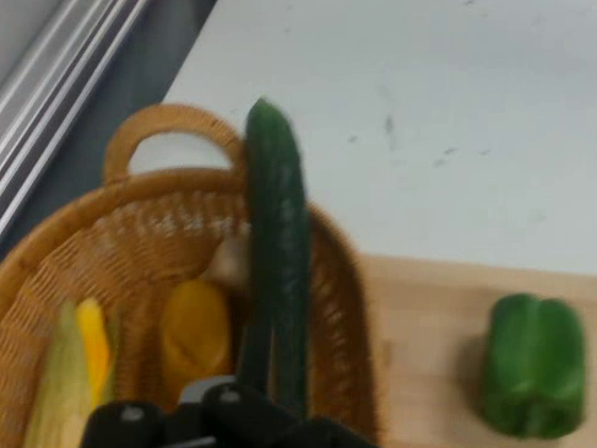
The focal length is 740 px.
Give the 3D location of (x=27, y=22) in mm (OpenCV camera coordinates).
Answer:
(-287, -214, 794)

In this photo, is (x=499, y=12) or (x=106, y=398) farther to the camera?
(x=499, y=12)

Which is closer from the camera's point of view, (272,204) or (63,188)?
(272,204)

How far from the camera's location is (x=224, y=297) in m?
0.502

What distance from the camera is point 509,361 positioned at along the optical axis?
17.65 inches

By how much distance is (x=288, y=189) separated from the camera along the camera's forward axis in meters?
0.469

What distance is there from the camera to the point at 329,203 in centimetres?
60.0

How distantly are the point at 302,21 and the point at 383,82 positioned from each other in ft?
0.368

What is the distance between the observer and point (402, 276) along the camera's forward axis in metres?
0.555

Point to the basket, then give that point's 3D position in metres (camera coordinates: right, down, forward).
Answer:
(30,319), at (-0.186, 0.066, 0.522)

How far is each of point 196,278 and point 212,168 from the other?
8.6 cm

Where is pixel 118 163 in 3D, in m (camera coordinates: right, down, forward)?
(-0.126, -0.042, 0.522)

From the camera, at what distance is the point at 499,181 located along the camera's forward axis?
0.598 meters

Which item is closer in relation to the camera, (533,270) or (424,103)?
(533,270)

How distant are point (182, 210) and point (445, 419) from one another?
23.7cm

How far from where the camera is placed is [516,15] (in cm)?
69.4

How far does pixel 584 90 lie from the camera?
0.640 m

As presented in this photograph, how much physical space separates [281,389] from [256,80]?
33.7 centimetres
